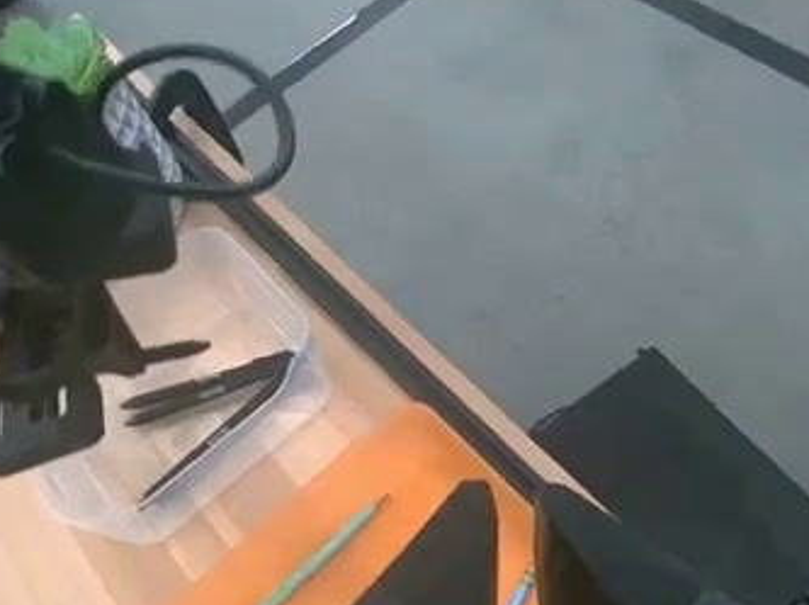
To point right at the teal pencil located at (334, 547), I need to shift 2.7 inches left and 8.3 inches down.
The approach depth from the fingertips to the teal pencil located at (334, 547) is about 13.5 inches.
